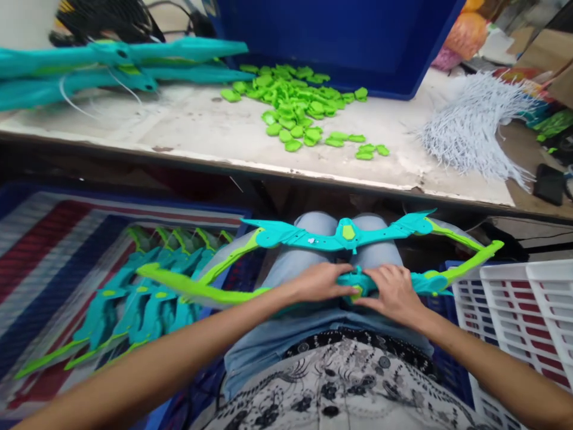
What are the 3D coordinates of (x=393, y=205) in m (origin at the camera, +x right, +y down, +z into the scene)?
(0.408, -0.051, 0.664)

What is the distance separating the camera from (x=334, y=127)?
42.4cm

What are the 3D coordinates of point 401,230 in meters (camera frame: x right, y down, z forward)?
(0.239, 0.046, 0.355)

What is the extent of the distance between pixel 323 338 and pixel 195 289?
224 mm

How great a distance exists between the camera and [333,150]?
1.292 feet

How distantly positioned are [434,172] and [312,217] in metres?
0.312

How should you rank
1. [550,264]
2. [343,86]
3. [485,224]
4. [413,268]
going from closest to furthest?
[550,264] < [343,86] < [485,224] < [413,268]

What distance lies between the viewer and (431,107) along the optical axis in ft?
1.465

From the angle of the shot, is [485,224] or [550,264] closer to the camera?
[550,264]

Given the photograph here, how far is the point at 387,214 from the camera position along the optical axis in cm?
70.4

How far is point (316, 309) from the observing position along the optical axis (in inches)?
13.94

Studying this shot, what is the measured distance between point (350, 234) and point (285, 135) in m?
0.297

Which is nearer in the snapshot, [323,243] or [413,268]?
[323,243]

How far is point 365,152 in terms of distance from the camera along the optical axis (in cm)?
38.0

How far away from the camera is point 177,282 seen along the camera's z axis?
357 millimetres

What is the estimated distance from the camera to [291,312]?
1.186ft

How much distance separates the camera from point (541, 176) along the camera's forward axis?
0.300 metres

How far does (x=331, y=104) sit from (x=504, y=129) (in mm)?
533

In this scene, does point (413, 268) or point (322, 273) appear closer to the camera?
point (322, 273)

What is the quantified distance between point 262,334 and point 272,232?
0.767 feet

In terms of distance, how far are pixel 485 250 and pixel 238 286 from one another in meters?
0.766

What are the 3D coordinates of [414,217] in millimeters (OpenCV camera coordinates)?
(276, 9, 359)

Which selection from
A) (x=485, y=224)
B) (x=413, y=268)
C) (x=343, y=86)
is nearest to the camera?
(x=343, y=86)
